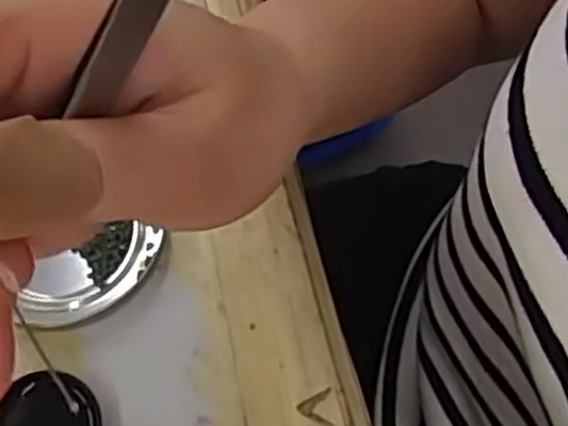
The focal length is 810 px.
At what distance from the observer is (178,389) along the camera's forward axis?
27.2 cm

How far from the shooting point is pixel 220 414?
10.68 inches

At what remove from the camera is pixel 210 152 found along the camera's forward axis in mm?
173

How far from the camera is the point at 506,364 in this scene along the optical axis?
1.001ft

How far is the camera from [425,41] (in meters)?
0.33

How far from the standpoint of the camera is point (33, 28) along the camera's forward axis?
15.0 cm

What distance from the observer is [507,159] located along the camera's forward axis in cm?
25.0
